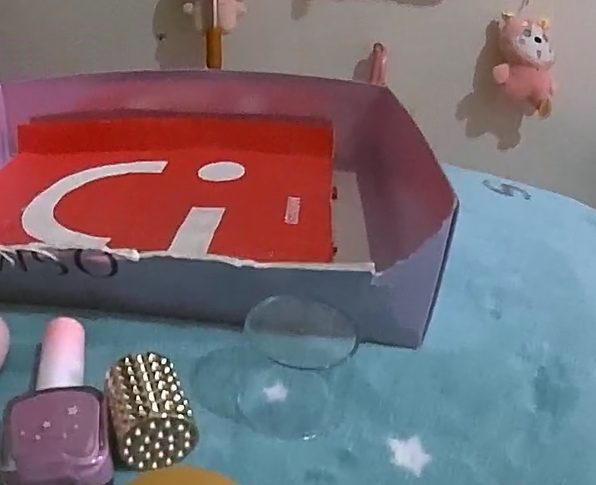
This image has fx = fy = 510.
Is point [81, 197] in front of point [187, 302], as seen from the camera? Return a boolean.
False
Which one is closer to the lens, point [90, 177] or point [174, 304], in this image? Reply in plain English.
That would be point [174, 304].
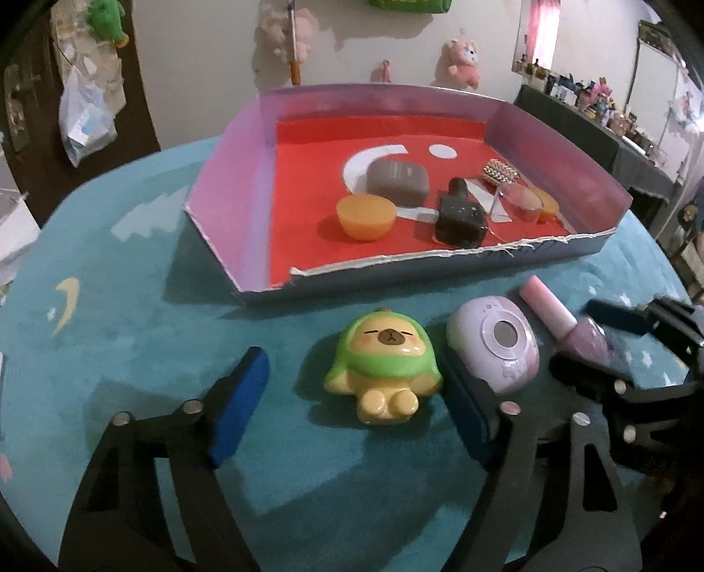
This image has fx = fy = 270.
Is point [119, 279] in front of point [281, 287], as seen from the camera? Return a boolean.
False
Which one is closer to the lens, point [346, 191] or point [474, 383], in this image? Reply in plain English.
That would be point [474, 383].
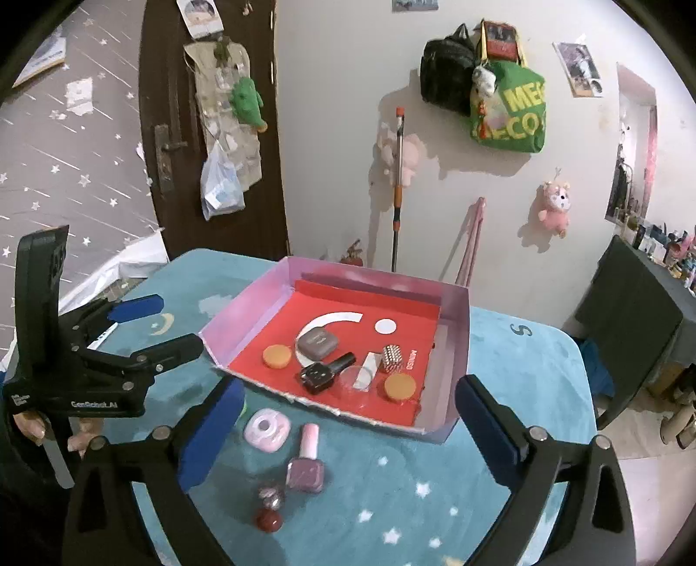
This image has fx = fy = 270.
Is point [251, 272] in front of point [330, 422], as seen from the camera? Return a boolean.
False
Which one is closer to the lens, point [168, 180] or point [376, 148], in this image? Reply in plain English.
That would be point [168, 180].
